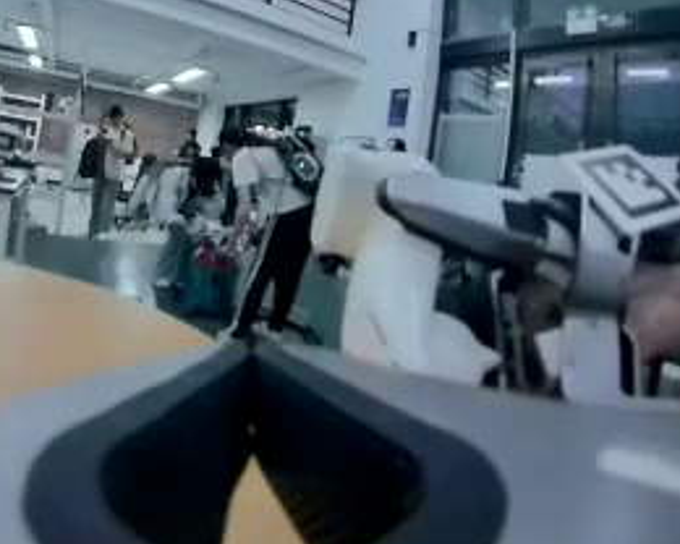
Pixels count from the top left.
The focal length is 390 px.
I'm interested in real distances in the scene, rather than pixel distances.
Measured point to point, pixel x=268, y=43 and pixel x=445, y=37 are 1.67 m apart.
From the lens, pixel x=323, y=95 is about 4.14 m away.
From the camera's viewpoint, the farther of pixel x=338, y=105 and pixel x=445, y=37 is pixel x=338, y=105.
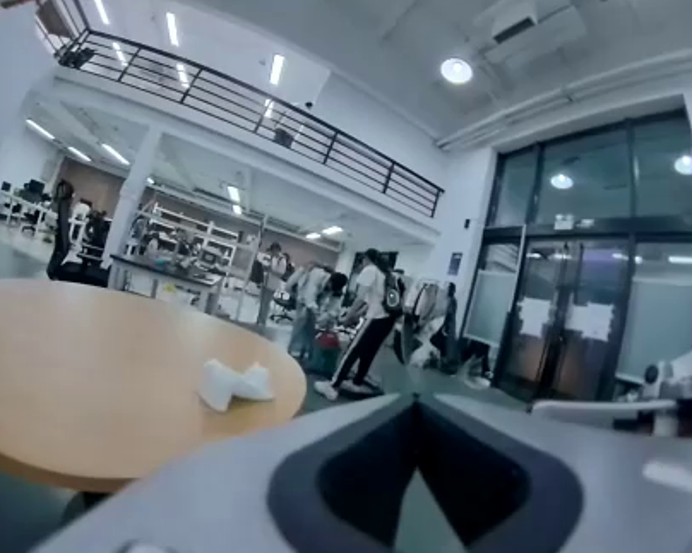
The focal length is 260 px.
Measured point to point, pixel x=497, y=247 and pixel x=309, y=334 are 2.79 m apart.
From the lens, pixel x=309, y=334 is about 2.57 m away.
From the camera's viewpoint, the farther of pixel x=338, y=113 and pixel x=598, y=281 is pixel x=338, y=113.
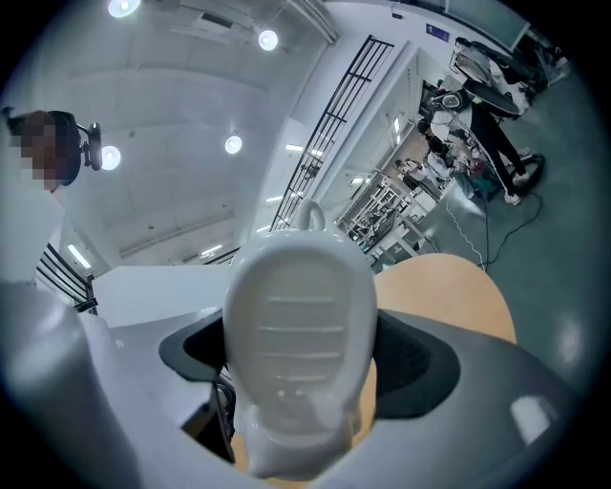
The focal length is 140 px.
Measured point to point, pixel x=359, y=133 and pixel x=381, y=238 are 2.25 m apart.
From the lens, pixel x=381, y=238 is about 1.41 m away.
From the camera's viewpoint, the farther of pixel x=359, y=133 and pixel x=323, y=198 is pixel x=323, y=198.
